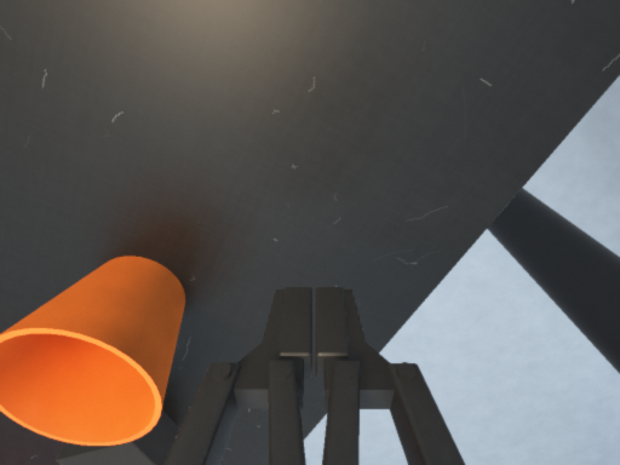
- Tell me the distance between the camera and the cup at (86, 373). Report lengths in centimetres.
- 21.2 centimetres
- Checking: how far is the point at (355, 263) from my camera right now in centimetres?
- 22.3 centimetres
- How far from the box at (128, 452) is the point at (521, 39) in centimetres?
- 35.5 centimetres
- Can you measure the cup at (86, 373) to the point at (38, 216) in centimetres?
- 9.8 centimetres
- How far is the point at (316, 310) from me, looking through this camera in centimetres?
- 10.5 centimetres
